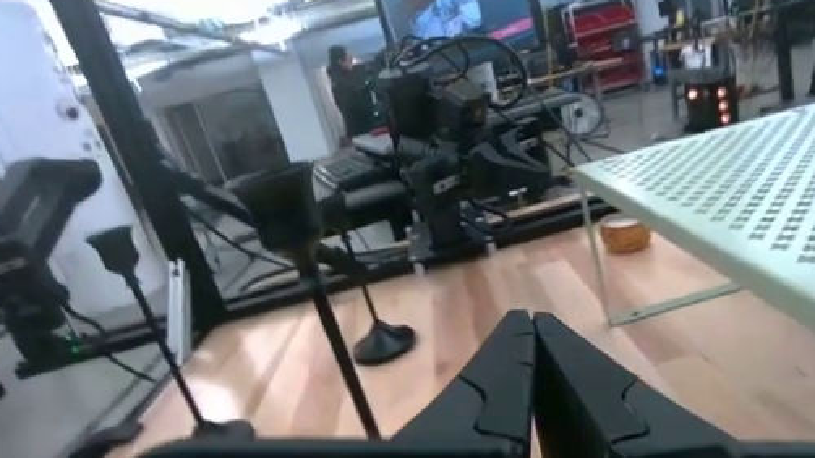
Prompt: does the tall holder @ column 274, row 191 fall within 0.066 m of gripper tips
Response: No.

